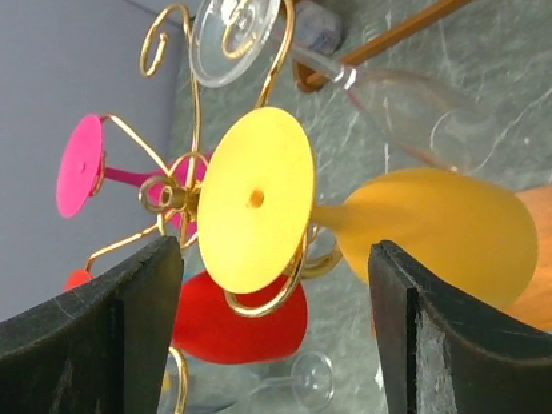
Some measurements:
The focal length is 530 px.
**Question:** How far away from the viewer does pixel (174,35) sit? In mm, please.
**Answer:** 1049

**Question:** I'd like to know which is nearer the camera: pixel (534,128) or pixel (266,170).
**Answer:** pixel (266,170)

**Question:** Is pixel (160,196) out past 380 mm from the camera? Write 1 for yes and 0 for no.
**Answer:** 0

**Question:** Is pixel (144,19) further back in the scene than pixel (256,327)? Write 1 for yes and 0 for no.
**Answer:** 1

